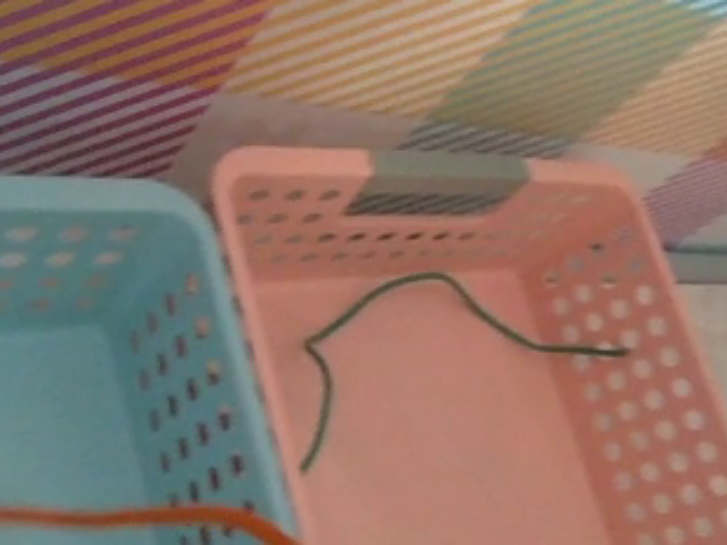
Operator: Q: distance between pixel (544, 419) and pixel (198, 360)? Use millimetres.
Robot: ~205 mm
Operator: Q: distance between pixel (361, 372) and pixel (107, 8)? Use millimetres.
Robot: ~181 mm
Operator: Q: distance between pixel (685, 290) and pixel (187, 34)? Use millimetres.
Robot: ~364 mm
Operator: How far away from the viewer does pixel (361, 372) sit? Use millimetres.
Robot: ~393 mm
